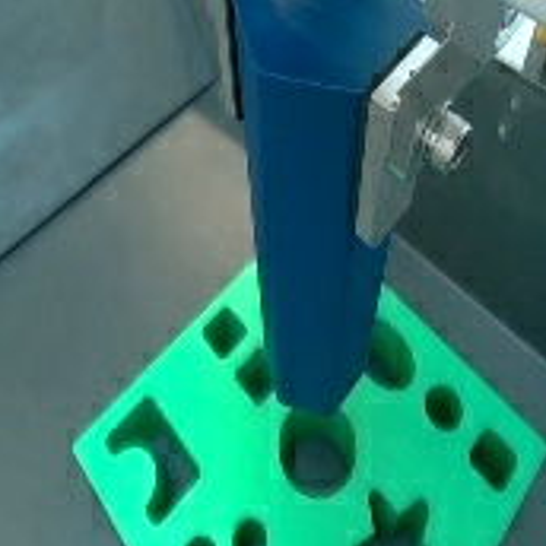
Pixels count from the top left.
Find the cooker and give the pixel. not visible
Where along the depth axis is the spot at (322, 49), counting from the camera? 11.9 centimeters
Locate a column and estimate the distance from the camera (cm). (322, 258), 15.2 centimeters
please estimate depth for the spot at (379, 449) 32.7 centimeters
